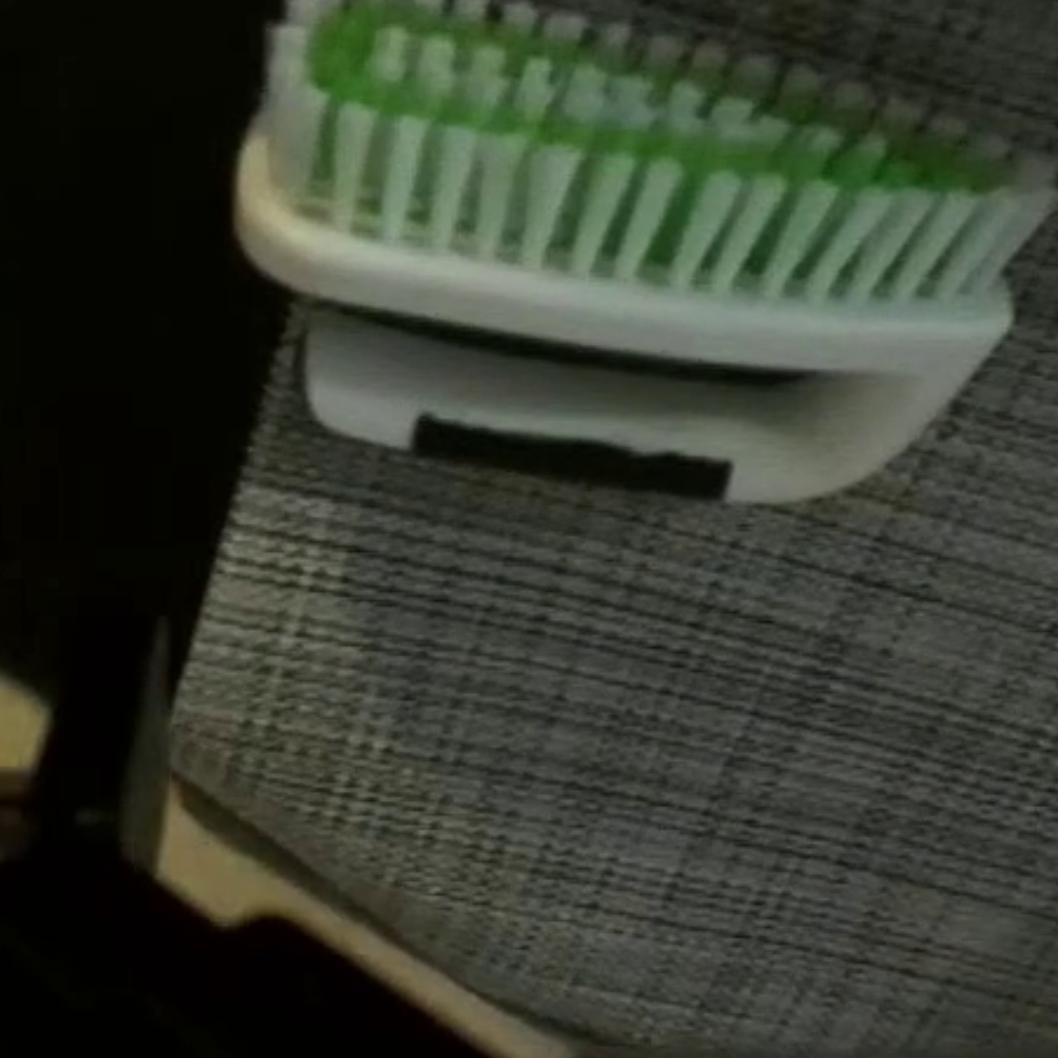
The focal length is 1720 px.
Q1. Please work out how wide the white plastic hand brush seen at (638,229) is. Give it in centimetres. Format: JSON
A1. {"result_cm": 5.8}

